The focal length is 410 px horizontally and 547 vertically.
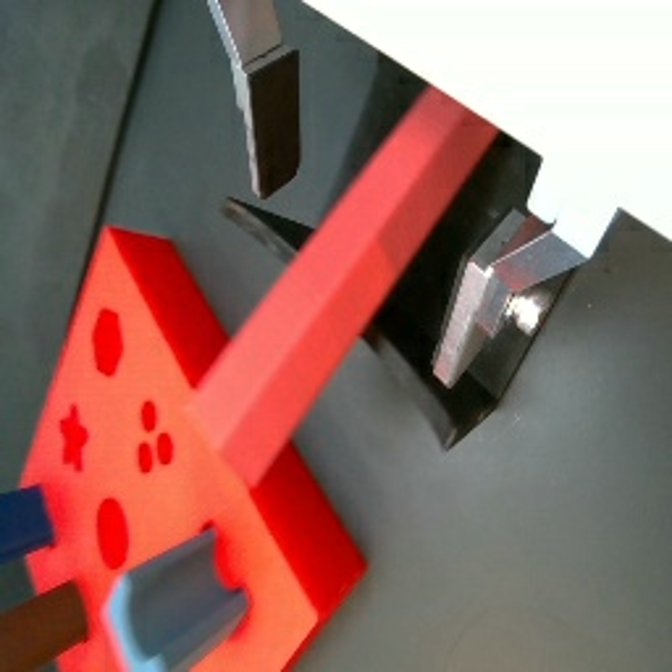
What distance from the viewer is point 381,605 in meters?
0.222

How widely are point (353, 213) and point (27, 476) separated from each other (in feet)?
1.133

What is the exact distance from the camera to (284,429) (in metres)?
0.133

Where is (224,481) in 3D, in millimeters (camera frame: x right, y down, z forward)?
(-54, 56, 215)

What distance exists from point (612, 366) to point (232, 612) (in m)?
0.190

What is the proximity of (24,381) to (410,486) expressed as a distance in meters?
0.386

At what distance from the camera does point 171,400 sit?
0.778 feet

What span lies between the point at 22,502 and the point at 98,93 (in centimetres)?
24.8

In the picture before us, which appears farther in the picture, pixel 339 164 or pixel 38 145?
pixel 38 145

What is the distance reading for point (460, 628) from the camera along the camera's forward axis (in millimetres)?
199

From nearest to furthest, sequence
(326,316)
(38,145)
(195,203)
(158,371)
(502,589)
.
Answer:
(326,316)
(502,589)
(158,371)
(195,203)
(38,145)

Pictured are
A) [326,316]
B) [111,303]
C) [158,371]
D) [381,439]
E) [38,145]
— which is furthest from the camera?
[38,145]

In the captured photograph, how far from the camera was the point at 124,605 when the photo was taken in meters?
0.178

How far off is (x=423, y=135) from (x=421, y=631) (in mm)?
179

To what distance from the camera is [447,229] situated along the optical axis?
0.639 feet

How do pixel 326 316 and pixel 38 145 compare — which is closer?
pixel 326 316

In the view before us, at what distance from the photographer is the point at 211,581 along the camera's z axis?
0.214 metres

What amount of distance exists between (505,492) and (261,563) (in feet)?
0.391

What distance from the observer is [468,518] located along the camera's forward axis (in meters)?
0.197

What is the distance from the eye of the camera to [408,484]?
213 millimetres

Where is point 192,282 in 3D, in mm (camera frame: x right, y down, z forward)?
(-98, -31, 298)

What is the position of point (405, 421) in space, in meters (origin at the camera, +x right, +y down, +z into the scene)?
(0.040, 0.032, 0.214)

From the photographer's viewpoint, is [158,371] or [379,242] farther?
[158,371]
